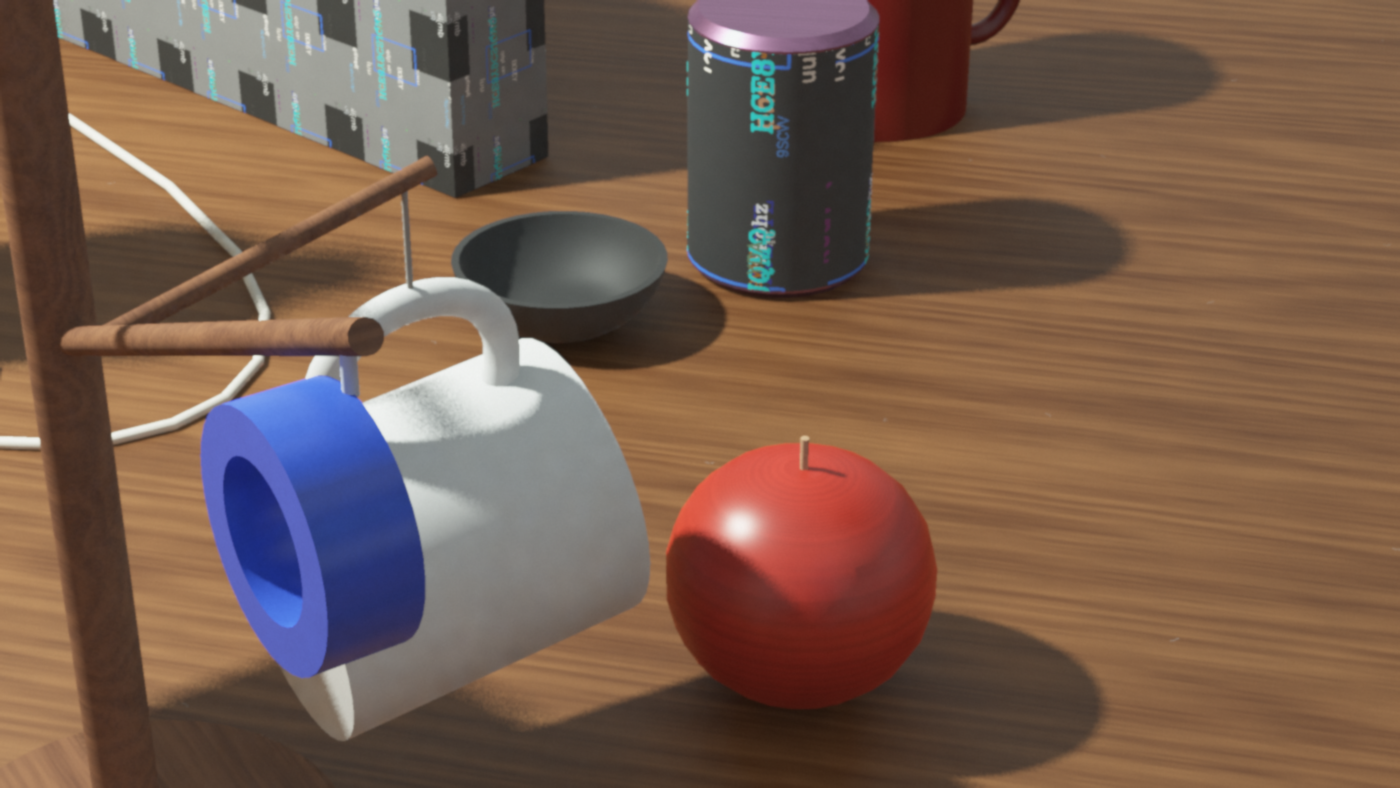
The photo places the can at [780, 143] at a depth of 36.5 in.
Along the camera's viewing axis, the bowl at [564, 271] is 38.1 in out.
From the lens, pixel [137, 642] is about 24.5 in away.
